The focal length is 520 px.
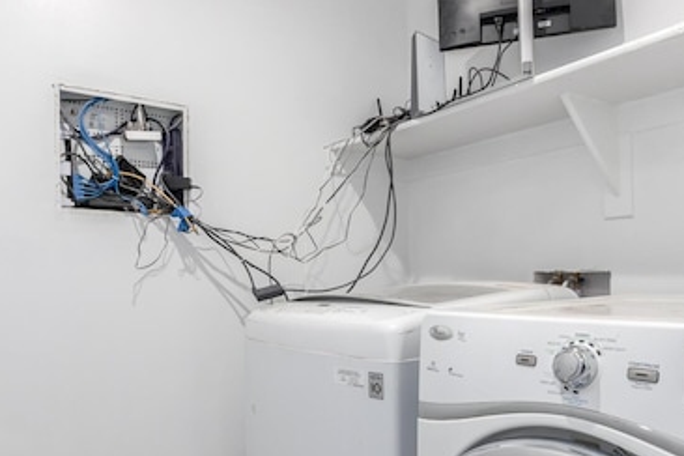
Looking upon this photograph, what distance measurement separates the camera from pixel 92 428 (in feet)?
4.73

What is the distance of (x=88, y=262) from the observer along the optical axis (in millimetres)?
1493

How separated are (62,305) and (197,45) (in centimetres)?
92

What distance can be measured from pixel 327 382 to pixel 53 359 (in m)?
0.85

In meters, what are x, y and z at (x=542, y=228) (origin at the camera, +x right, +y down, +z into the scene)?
(0.66, 0.01, 1.70)

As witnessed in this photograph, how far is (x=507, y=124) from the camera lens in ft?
5.62

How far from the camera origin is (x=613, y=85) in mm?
1373

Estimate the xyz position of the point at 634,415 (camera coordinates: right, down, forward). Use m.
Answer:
(0.36, 0.23, 0.60)

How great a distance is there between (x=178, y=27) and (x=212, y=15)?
0.43 ft

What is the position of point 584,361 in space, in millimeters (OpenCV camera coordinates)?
(315, 175, 650)

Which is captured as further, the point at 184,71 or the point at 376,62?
the point at 376,62

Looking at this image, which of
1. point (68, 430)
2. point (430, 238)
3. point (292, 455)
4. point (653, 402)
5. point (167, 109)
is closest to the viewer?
point (653, 402)

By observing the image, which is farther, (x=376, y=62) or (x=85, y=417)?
(x=376, y=62)

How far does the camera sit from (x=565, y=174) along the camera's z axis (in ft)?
5.39

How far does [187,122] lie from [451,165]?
3.22ft

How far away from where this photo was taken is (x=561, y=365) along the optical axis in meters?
0.67

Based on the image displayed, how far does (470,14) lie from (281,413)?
4.33ft

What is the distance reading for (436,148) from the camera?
2040mm

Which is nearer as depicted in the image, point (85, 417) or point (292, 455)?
point (292, 455)

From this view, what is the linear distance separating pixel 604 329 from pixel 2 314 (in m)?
1.42

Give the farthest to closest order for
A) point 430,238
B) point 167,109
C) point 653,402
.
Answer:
point 430,238
point 167,109
point 653,402

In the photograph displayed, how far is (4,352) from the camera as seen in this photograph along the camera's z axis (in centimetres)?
135

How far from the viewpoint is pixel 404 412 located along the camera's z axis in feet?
3.00
